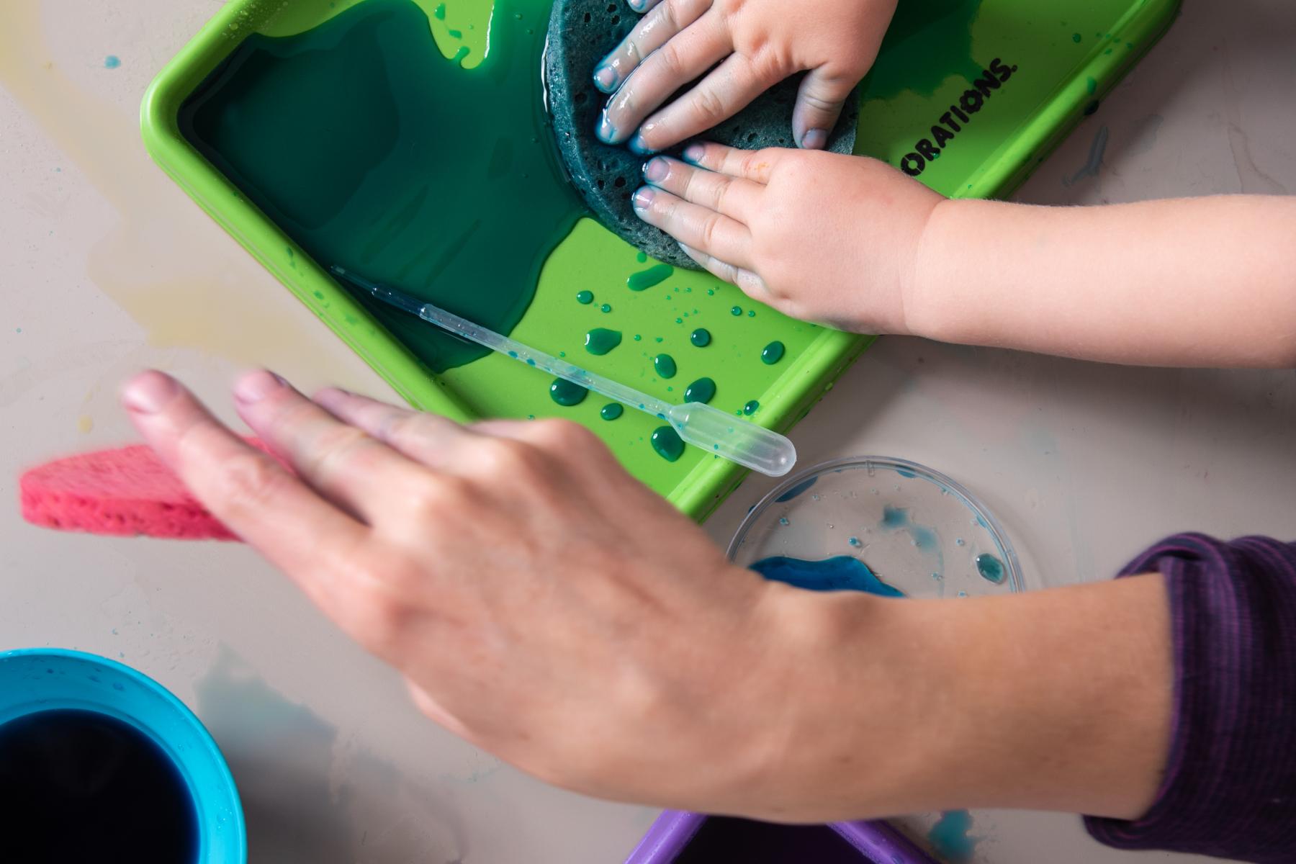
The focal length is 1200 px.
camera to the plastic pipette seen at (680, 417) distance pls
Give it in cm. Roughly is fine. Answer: about 36 cm
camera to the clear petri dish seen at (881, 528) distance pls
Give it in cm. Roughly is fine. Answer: about 39 cm
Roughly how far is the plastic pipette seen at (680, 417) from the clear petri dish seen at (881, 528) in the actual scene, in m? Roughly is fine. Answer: about 0.08 m
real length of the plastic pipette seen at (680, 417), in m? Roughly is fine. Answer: about 0.15 m
